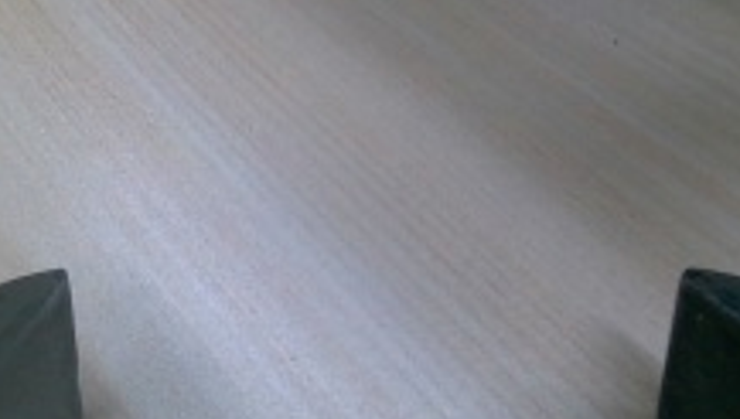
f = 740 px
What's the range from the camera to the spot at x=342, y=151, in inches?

5.0

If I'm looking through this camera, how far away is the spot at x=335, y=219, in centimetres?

11.8

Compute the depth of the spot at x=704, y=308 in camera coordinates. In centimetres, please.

8.3

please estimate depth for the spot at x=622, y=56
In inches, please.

5.6

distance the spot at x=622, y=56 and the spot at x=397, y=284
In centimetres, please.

6.3

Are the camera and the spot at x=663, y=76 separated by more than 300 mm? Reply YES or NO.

NO.

